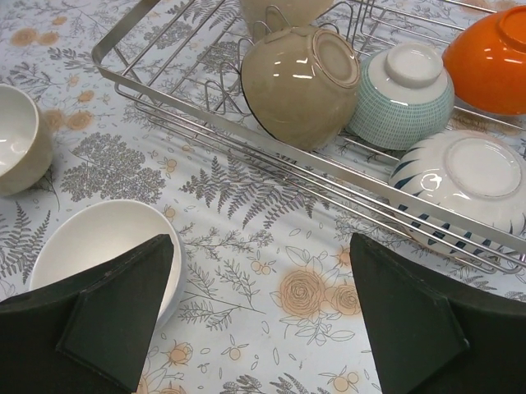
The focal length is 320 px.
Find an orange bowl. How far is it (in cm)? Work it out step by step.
Location: (485, 61)
Opposite edges: (484, 18), (484, 110)
Span in pixels = 110 - 18 = 92 px
True span ≈ 9.1 cm
Distance = focal length · true span / span in pixels = 320 · 9.1 / 92 = 31.7 cm
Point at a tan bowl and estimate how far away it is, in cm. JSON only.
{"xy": [300, 74], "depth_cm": 24.0}
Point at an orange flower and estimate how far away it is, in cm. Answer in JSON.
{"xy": [22, 37], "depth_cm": 47.0}
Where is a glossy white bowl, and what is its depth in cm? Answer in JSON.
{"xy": [107, 229], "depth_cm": 28.5}
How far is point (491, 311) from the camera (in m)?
0.06
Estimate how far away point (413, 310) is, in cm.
8.6
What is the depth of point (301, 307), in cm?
28.4
